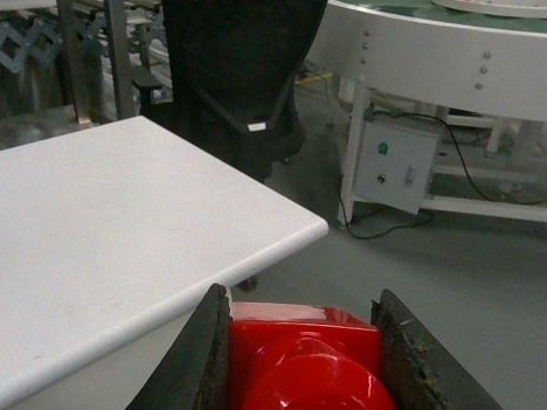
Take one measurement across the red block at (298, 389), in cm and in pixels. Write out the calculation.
Real size ≈ 2.7 cm
Edges: (228, 386), (389, 394)
Size in the image = √((389 - 228)² + (394 - 386)²) = 161 px
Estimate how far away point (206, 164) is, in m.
0.752
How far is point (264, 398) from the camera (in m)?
0.074
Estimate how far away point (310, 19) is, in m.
1.337
